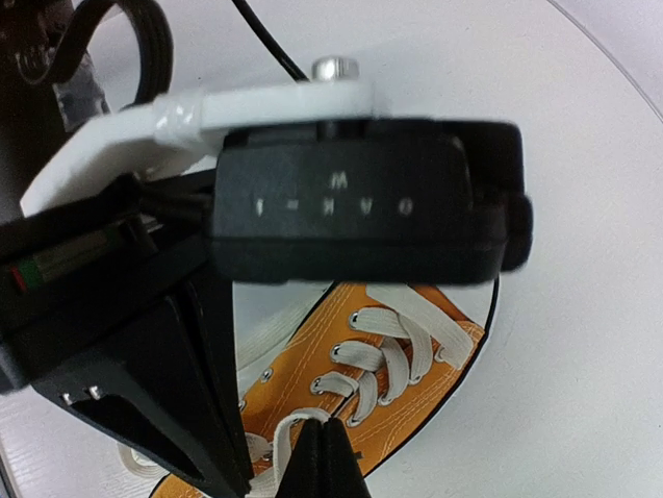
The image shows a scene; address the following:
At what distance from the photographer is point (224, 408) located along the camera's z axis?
0.311 feet

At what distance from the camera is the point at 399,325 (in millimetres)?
151

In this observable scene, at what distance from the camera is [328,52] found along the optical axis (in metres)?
0.271

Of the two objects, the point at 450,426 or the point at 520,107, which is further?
the point at 520,107

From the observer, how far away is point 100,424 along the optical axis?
8.8 cm

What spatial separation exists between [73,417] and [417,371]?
0.220 m

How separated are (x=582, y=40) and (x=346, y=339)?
430 mm

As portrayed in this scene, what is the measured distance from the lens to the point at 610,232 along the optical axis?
0.221 metres

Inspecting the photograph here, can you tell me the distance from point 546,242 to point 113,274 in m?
0.248

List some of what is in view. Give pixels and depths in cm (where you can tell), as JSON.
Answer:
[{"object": "laced shoe", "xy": [405, 348], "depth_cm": 15.4}, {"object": "lace", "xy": [278, 434]}]

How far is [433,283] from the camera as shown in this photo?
0.046 meters

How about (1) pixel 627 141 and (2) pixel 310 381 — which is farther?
(1) pixel 627 141

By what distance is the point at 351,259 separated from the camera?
4.7 centimetres

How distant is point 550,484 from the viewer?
166mm

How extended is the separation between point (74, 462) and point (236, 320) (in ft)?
0.519

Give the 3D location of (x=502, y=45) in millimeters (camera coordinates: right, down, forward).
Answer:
(166, -197, 283)

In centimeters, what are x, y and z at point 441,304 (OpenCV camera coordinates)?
(5.1, 2.6, 16.1)

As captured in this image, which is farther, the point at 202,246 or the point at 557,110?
the point at 557,110
